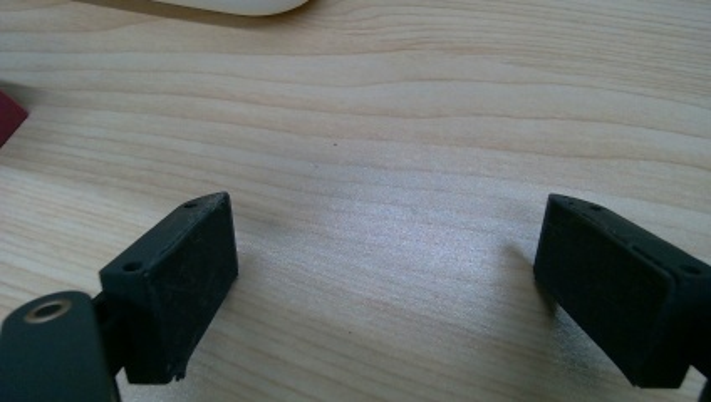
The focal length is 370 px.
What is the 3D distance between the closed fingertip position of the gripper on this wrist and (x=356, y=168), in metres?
0.02

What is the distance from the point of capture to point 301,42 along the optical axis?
0.14 metres

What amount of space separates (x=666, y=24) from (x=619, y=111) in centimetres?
5.6

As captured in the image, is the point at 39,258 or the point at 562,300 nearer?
the point at 562,300

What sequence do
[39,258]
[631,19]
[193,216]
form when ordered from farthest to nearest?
[631,19] > [39,258] > [193,216]

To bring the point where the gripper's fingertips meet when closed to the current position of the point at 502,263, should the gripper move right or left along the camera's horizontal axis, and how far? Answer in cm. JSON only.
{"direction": "right", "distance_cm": 3.2}

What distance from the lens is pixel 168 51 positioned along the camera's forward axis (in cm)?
13.8

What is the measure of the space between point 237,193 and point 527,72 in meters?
0.11

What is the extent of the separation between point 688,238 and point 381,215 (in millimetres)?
87

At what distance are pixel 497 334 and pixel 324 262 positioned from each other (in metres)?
0.05

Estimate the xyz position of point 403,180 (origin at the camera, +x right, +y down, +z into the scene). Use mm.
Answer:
(15, -6, 112)

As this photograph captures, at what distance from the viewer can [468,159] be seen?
0.12 meters

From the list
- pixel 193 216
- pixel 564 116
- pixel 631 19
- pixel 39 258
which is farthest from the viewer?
pixel 631 19

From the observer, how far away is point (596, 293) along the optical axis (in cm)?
7.1

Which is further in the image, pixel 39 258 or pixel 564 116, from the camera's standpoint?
pixel 564 116

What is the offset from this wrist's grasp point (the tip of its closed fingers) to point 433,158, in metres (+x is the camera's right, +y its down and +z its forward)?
(0.016, -0.020, 0.003)

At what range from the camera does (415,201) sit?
0.357ft

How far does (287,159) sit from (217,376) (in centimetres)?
6.3

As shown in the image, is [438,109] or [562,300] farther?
[438,109]

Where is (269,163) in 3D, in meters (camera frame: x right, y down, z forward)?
(-0.027, -0.012, 0.115)

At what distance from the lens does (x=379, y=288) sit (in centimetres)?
9.7

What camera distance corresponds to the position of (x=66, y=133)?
12.0 centimetres

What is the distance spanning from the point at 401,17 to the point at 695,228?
0.12 m

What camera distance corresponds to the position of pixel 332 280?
0.10 metres

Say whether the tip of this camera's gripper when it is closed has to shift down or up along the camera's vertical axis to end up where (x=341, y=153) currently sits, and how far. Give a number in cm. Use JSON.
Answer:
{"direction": "up", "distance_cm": 2.2}

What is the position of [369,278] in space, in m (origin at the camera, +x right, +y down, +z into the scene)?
(0.004, 0.021, 0.098)

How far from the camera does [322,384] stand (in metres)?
0.09
